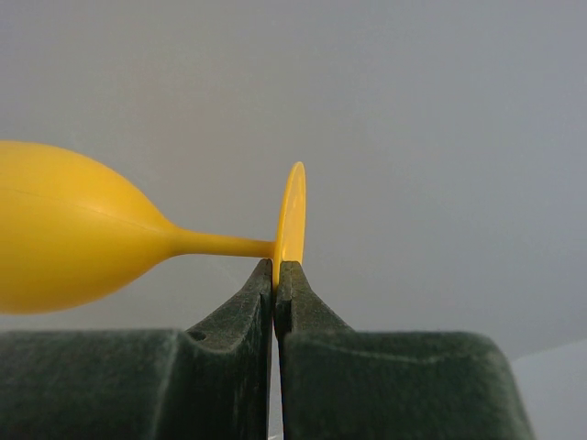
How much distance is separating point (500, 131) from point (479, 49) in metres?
0.063

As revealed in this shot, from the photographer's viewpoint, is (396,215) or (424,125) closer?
(424,125)

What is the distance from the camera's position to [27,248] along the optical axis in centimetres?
13.1

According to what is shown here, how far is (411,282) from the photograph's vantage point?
34.4 centimetres

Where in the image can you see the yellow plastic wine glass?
(69,240)

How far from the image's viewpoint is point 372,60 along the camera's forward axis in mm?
238

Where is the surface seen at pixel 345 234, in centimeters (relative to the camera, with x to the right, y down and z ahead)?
(4.3, 1.1, 31.2)

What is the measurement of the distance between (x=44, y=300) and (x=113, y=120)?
0.158 m

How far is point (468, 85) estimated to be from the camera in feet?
0.810

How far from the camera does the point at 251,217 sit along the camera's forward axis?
0.302 metres

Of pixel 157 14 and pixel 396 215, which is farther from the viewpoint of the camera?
pixel 396 215

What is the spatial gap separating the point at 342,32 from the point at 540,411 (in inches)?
16.47

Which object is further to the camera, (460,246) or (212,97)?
(460,246)

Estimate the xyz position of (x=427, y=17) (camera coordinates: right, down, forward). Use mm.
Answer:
(83, -128, 224)

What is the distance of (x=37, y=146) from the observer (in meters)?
0.151

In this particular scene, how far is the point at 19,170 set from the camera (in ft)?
0.447

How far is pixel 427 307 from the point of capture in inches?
14.28
